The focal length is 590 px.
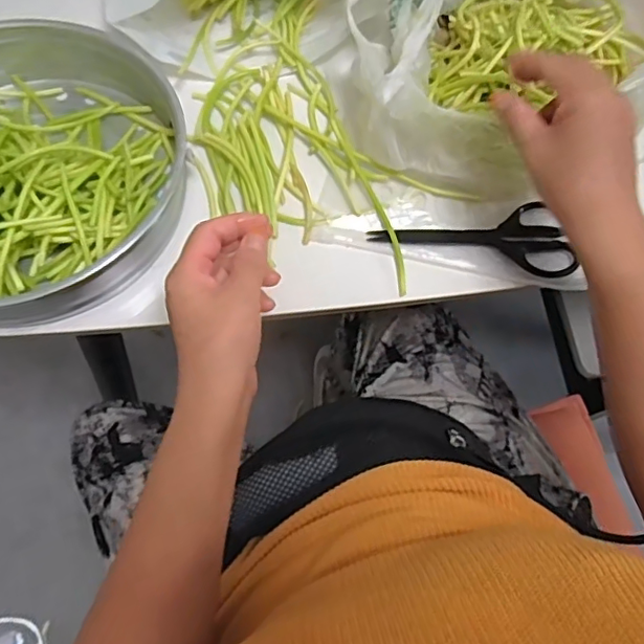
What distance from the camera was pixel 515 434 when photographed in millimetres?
571

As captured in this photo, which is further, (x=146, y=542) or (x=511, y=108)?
(x=511, y=108)

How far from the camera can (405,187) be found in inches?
20.00

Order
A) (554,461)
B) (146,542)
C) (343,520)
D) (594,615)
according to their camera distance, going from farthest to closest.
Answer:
(554,461), (343,520), (146,542), (594,615)

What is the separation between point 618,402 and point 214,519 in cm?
26.6

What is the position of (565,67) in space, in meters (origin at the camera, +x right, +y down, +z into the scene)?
(0.150, -0.157, 0.348)

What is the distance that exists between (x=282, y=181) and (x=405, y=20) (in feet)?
0.55

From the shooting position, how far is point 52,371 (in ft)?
4.03

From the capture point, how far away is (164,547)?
0.33 metres

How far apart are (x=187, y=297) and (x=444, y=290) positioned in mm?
223

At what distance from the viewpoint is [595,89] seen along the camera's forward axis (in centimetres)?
34.2

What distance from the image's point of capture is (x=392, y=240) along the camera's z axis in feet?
1.59

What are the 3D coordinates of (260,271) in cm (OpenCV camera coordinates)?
(-3.9, -3.3, 37.0)

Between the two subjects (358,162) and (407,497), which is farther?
(358,162)

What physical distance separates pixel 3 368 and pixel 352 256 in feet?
3.25

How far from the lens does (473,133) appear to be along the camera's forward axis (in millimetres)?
457

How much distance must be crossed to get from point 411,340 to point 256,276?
0.34 metres

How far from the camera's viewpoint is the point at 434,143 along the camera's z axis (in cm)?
47.4

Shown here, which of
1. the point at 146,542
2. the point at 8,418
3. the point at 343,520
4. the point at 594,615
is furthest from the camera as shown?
the point at 8,418

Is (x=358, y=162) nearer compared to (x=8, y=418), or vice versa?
(x=358, y=162)

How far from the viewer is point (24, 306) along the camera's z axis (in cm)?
47.0

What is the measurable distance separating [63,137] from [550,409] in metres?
0.61

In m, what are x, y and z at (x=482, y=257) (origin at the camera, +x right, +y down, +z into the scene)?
(0.135, -0.056, 0.487)
